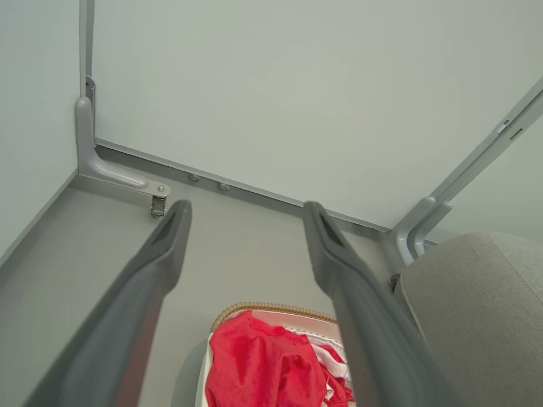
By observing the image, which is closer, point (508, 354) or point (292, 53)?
point (508, 354)

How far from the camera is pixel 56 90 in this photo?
39.9 cm

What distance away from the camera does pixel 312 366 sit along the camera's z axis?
0.378m

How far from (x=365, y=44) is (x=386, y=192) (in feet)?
1.378

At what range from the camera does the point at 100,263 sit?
536mm

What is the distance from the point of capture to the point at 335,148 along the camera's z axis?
28.75 inches

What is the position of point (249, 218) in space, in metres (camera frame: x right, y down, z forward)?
(-0.065, 0.044, 0.814)

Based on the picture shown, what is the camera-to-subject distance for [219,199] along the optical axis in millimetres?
818

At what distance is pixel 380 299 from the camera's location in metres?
0.071

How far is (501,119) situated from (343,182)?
39.6 cm

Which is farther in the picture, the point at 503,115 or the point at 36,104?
the point at 503,115

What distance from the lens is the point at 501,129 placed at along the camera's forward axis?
0.729 metres

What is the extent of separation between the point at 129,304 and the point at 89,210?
66.8cm

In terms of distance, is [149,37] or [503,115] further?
[503,115]

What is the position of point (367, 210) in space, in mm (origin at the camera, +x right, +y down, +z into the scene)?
(290, 19, 881)

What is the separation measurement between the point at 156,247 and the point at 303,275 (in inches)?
27.45

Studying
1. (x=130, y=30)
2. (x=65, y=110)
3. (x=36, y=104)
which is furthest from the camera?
(x=130, y=30)

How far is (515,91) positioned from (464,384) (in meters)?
0.631

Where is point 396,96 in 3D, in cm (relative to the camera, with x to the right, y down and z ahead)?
(28.1, -24.1, 64.9)

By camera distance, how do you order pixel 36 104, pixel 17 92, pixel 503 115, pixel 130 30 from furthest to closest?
pixel 503 115
pixel 130 30
pixel 36 104
pixel 17 92

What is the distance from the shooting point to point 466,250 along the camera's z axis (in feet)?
1.982

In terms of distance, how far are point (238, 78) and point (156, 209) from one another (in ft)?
1.168

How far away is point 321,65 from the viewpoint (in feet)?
1.938
